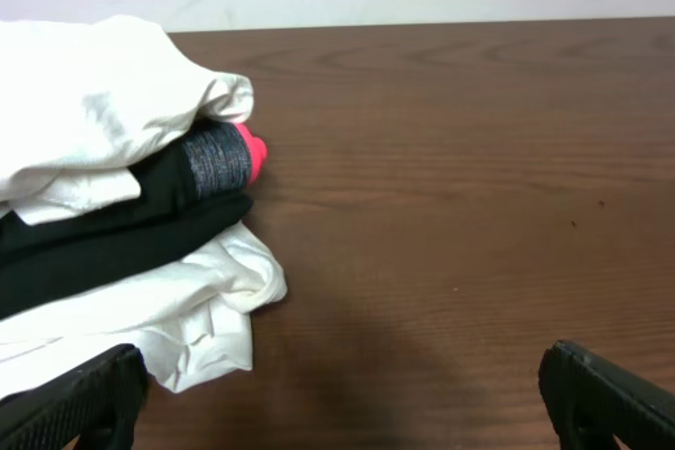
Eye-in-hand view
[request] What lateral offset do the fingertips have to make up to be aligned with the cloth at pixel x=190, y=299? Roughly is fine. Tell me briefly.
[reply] Maybe 3 inches left.
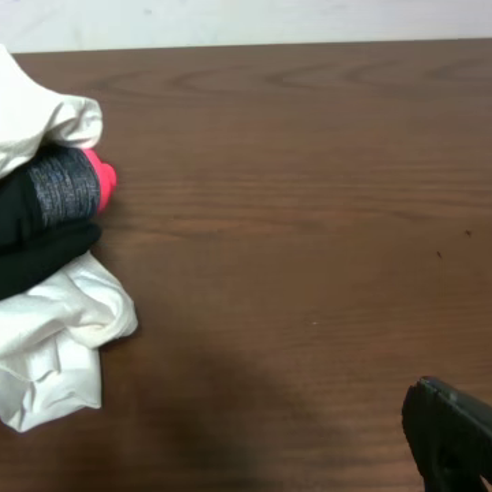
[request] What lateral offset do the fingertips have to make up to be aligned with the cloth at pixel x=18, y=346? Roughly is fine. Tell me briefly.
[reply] Maybe 3 inches left.
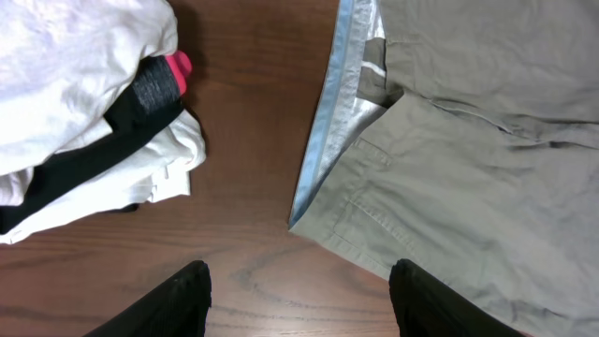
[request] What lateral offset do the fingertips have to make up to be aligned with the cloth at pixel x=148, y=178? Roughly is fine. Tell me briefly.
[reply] Maybe 6 inches left.
